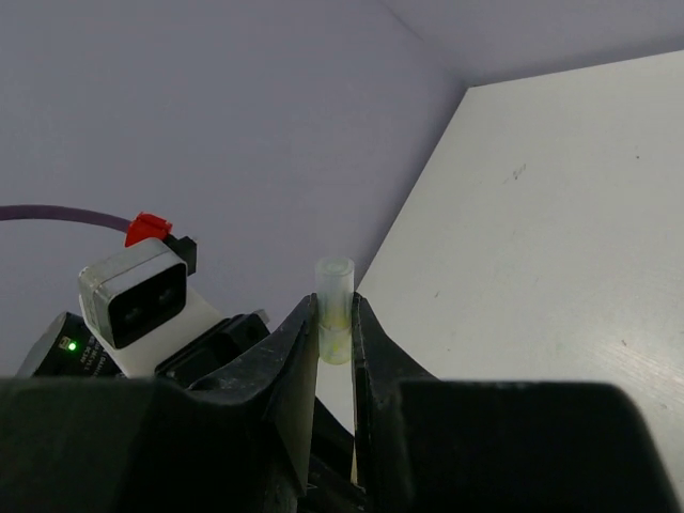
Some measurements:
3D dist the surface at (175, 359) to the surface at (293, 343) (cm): 13.6
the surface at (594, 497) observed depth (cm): 2.9
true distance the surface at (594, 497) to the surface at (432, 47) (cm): 88.4
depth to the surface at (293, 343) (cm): 9.9
